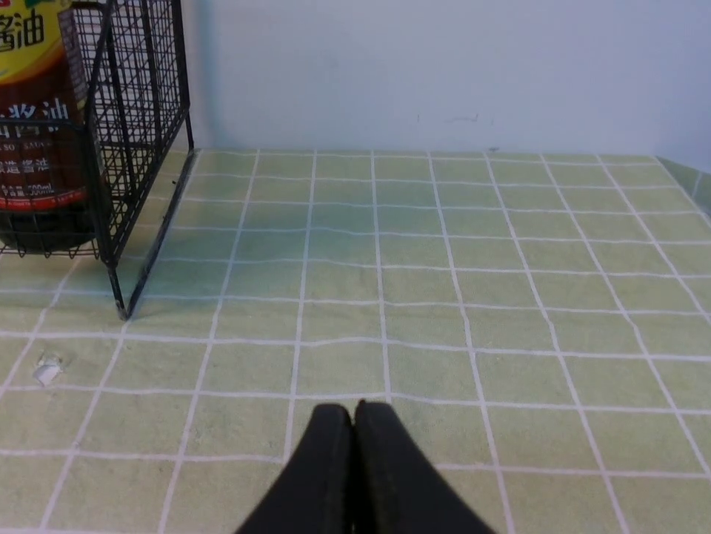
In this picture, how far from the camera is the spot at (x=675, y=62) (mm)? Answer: about 540mm
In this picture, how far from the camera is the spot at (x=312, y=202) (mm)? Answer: about 498mm
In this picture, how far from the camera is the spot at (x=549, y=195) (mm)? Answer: about 521mm
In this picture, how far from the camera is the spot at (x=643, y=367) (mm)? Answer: about 362mm
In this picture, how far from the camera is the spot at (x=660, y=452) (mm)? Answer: about 314mm
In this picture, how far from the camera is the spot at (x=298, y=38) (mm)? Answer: about 525mm
